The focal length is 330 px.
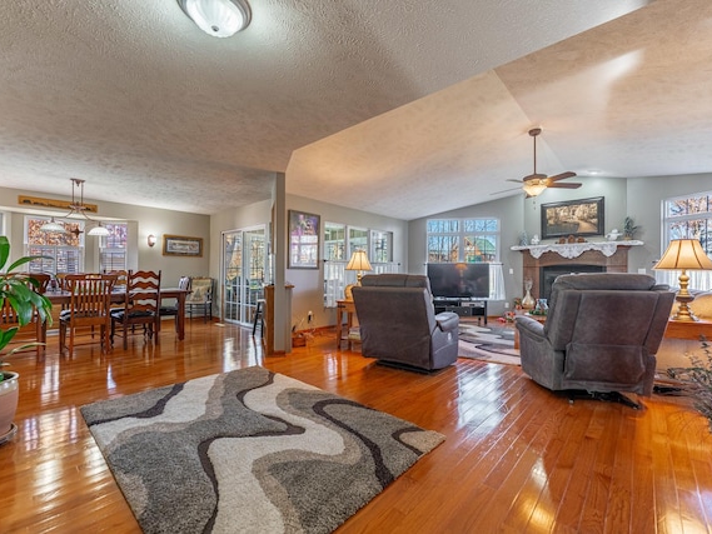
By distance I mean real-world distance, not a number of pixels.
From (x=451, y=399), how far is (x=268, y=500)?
5.81 ft

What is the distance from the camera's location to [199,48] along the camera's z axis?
212 centimetres

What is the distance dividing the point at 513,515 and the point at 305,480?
0.96m

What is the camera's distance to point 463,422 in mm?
2394

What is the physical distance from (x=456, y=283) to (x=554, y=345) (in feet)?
14.8

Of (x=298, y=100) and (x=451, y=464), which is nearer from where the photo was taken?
(x=451, y=464)

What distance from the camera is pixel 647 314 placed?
2.54m

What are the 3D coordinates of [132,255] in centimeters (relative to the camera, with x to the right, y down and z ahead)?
(-431, -22, 624)

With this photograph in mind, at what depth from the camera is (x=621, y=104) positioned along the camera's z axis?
365 centimetres

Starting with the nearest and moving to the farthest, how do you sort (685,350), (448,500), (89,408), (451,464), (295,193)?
1. (448,500)
2. (451,464)
3. (89,408)
4. (685,350)
5. (295,193)

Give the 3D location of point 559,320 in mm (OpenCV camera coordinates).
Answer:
(1647, 437, 2745)

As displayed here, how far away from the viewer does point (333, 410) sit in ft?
8.22

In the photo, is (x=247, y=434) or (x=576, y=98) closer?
(x=247, y=434)

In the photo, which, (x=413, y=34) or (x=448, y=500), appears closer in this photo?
(x=448, y=500)

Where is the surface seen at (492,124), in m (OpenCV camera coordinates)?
(1.71, -1.80, 4.25)

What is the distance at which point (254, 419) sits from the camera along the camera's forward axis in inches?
92.3

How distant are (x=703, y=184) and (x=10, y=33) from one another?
8654 millimetres

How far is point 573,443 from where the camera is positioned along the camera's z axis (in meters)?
2.12

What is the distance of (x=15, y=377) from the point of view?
2082 millimetres

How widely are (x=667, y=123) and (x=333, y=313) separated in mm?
5441

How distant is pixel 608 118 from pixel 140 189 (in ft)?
21.4

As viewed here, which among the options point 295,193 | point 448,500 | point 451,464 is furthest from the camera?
point 295,193

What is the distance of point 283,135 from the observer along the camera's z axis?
3.40 m
